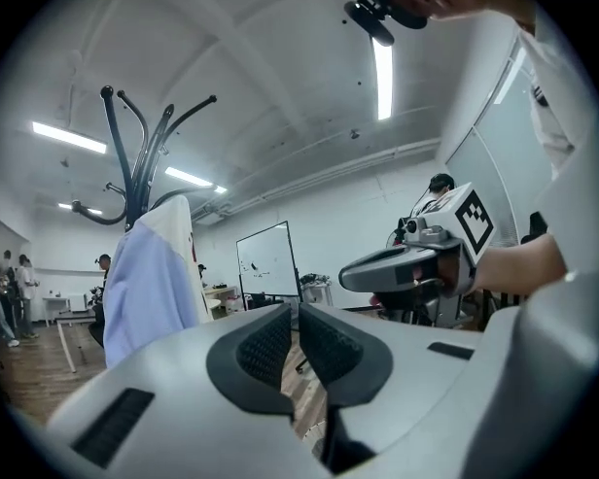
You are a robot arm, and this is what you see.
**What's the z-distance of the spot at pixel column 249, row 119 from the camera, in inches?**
About 80.5 in.

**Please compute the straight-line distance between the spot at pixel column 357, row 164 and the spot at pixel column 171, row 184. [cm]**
roughly 406.3 cm

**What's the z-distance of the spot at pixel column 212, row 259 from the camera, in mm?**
4445 mm from the camera.

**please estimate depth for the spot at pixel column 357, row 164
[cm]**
240.5 cm.

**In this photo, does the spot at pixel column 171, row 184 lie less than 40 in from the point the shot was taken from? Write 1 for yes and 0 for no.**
0

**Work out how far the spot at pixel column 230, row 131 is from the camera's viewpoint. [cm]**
That's 214.9 cm.

